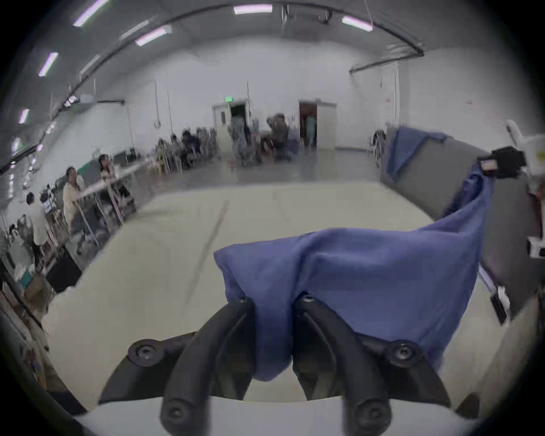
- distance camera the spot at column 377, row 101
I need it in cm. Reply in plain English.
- The spot at column 377, row 101 sits about 525cm away.
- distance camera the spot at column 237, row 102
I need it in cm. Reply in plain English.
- The spot at column 237, row 102 sits about 524cm away.
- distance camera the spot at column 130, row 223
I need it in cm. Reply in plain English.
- The spot at column 130, row 223 sits about 78cm away.
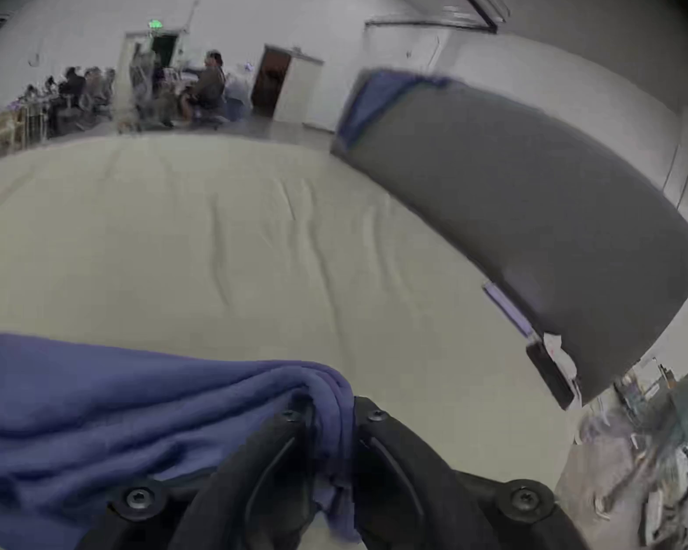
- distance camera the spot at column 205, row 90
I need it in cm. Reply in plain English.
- The spot at column 205, row 90 sits about 261cm away.
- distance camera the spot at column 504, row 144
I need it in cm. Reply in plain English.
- The spot at column 504, row 144 sits about 53cm away.
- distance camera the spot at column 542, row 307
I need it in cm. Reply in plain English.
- The spot at column 542, row 307 sits about 49cm away.
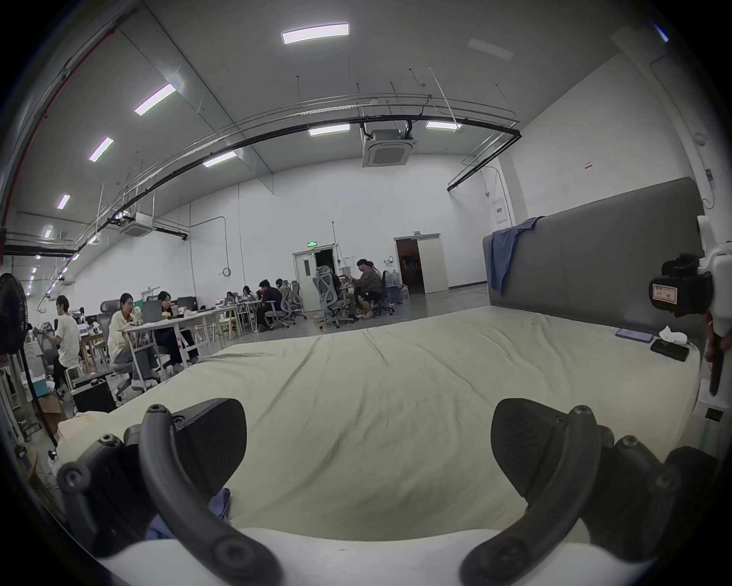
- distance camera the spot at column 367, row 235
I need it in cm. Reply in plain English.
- The spot at column 367, row 235 sits about 716cm away.
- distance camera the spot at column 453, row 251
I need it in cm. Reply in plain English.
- The spot at column 453, row 251 sits about 738cm away.
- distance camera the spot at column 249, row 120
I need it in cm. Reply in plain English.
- The spot at column 249, row 120 sits about 361cm away.
